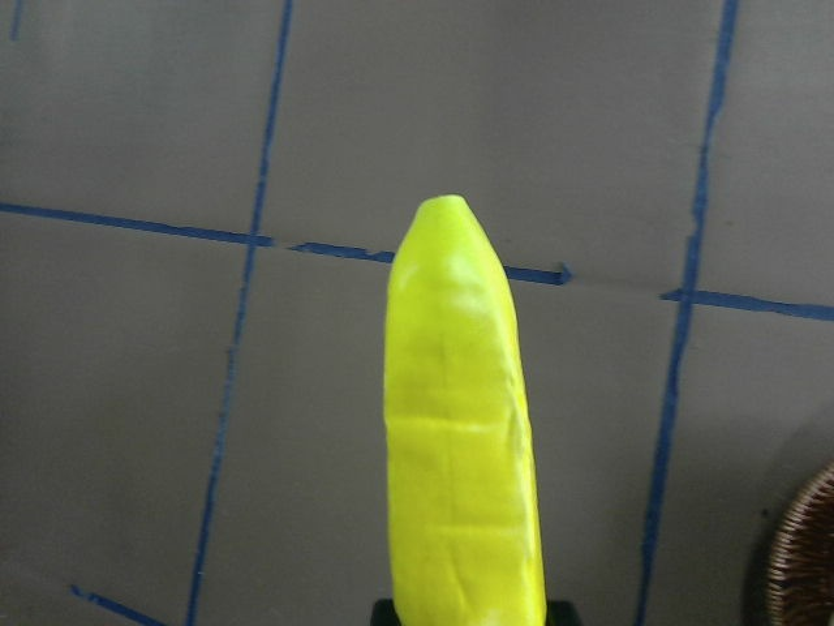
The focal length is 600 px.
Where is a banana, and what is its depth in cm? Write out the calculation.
Position in the image: (464, 544)
Edges: (384, 420), (527, 407)
Size in the image = √((527 - 384)² + (420 - 407)²) = 144 px
Physical size ≈ 3.4 cm
Distance from the camera = focal length · physical size / size in the image = 600 · 3.4 / 144 = 14.2 cm
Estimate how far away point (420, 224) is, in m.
0.159
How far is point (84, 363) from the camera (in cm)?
66.2
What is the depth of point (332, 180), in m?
0.569
